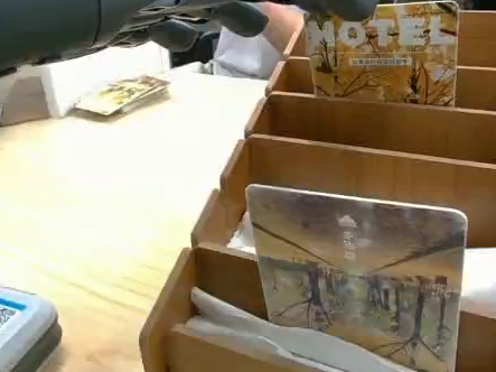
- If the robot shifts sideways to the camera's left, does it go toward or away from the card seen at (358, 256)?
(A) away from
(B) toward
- A
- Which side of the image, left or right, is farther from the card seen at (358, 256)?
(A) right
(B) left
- B
